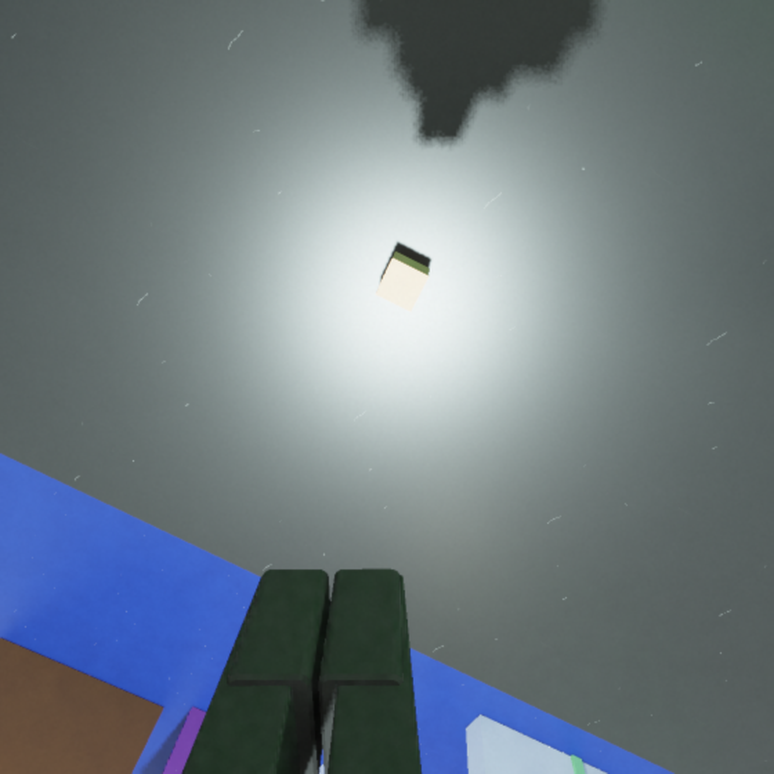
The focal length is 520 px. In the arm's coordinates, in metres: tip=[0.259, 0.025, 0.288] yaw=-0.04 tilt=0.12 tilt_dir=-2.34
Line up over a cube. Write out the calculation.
Cube: pixel (402, 281)
Going straight down, the gripper lands at: (408, 275)
Gap right in the image ~ -0.004 m
Gap up in the image ~ -0.004 m
Image right, in the arm's axes = (cos(yaw), sin(yaw)) = (cos(-0.04), sin(-0.04)) = (0.999, -0.040)
Image up, in the arm's axes = (-sin(yaw), cos(yaw)) = (0.040, 0.999)
Move = gap right * image right + gap up * image up = -0.004 * (0.999, -0.040) + (-0.004) * (0.040, 0.999) = (-0.004, -0.004) m
Goal = tip + move = (0.259, 0.025) + (-0.004, -0.004) = (0.255, 0.021) m
Length of the move = sqrt((-0.004)**2 + (-0.004)**2) = 0.006 m
Lined up already (within 0.02 m)? 0.006 < 0.02, so yes
